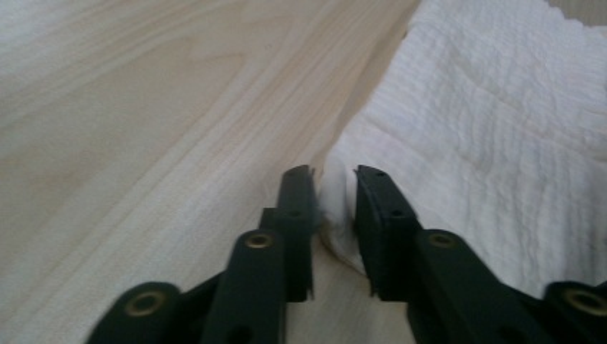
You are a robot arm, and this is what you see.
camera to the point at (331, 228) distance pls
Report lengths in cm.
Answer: Roughly 9.0 cm
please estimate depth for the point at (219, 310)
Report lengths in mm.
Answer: Roughly 53 mm
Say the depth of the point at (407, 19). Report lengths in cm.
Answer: Roughly 20.1 cm
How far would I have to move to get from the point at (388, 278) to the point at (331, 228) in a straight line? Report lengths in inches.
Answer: Roughly 0.9 in
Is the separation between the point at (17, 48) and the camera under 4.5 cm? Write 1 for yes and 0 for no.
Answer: 0
